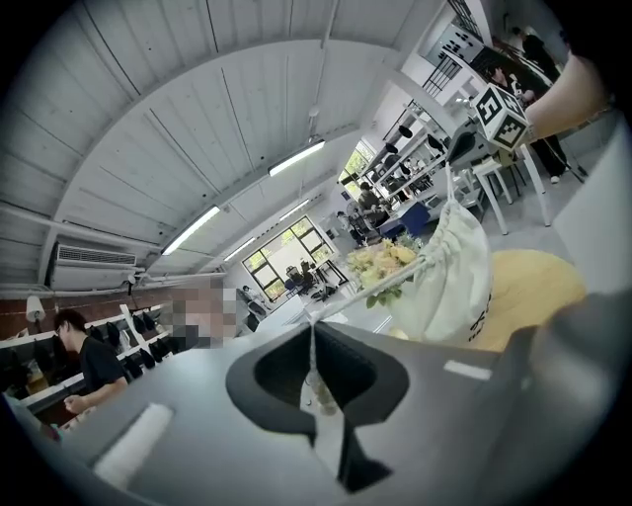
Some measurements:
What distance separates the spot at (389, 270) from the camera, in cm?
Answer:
The camera is 31.0 cm from the spot at (389, 270).
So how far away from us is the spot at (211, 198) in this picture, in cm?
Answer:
The spot at (211, 198) sits about 226.7 cm away.
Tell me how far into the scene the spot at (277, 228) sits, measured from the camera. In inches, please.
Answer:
Approximately 200.2 in.
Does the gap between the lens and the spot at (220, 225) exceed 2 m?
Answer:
Yep
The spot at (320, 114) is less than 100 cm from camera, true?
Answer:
Nope
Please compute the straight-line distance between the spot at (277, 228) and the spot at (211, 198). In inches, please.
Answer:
Roughly 113.5 in.
